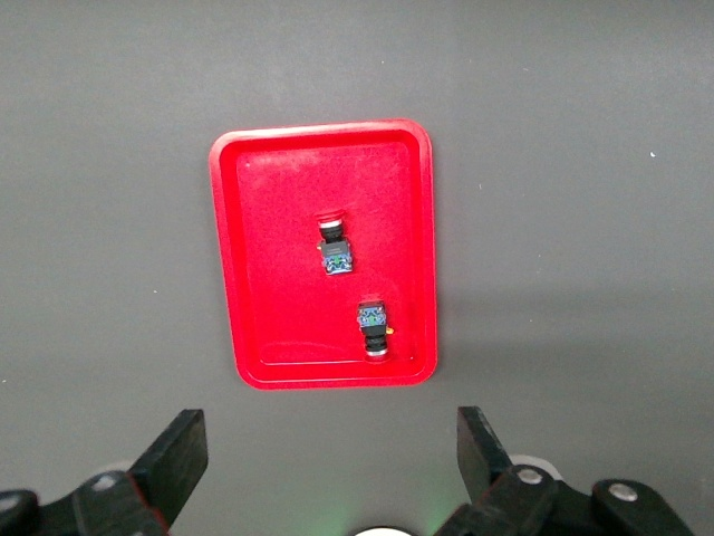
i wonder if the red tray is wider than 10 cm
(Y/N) Y
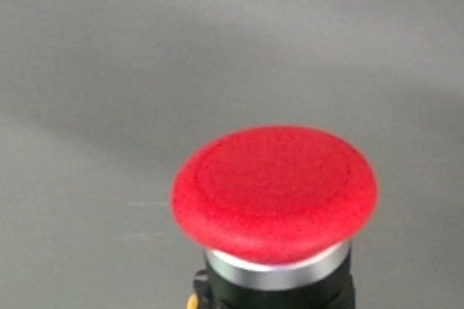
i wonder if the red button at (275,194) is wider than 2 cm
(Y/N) Y
